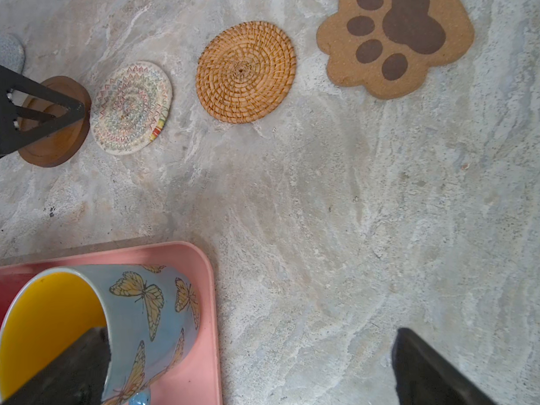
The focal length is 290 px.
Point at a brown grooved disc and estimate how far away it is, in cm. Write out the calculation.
Pixel: (248, 60)
Opposite edges: (207, 111), (284, 33)
Size in pixels = sqrt((284 - 207)^2 + (111 - 33)^2) = 110 px
Physical size ≈ 10.8 cm
Depth = focal length * physical size / size in pixels = 290 * 10.8 / 110 = 28.5 cm
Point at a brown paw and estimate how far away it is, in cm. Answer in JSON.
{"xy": [398, 29], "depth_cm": 26.2}
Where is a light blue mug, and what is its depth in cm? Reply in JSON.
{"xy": [141, 300], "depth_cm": 18.9}
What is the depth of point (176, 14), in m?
0.350
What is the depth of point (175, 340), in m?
0.216
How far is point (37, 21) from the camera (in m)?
0.424
